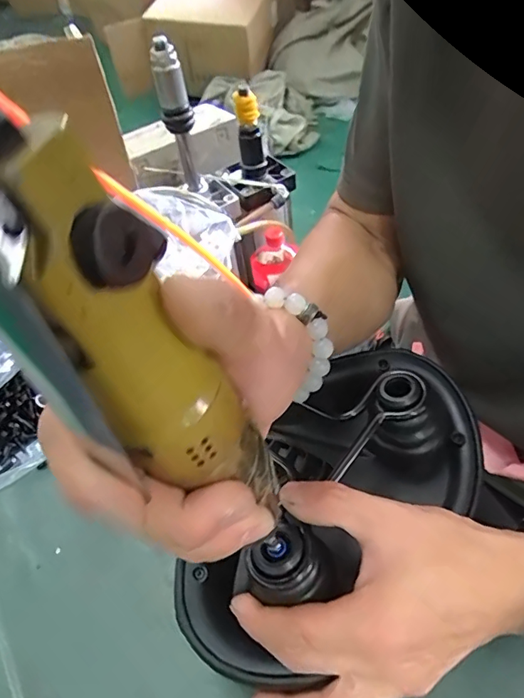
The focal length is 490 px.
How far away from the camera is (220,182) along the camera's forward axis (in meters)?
0.894

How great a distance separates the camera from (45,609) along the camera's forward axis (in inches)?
14.00

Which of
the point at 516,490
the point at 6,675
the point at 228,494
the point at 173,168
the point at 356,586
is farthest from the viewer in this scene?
the point at 173,168

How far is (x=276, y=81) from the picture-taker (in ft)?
7.402

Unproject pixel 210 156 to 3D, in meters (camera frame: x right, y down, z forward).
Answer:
(-0.101, -0.376, 0.958)

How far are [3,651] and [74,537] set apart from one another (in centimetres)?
8.3

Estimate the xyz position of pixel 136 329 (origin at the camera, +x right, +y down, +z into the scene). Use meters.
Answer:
(-0.031, -0.005, 0.123)

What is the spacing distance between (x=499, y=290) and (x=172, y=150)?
0.758 metres

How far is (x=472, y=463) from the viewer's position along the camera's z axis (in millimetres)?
329

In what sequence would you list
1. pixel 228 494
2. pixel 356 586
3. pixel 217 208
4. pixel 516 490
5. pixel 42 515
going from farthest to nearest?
pixel 217 208 → pixel 516 490 → pixel 42 515 → pixel 356 586 → pixel 228 494

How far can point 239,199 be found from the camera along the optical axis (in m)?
0.854

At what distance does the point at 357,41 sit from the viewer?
8.045 ft

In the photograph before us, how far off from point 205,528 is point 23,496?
12.55 inches

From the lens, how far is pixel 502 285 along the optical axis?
0.330 metres

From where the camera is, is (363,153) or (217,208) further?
(217,208)

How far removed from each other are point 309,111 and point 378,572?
2372 mm

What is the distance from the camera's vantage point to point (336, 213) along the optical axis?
391mm

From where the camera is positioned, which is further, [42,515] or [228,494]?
[42,515]

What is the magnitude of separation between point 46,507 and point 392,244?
0.349 meters

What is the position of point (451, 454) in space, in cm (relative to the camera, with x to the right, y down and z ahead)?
(13.1, 7.3, 33.7)

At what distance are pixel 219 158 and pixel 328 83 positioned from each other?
5.642ft

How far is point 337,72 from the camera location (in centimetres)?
240.9
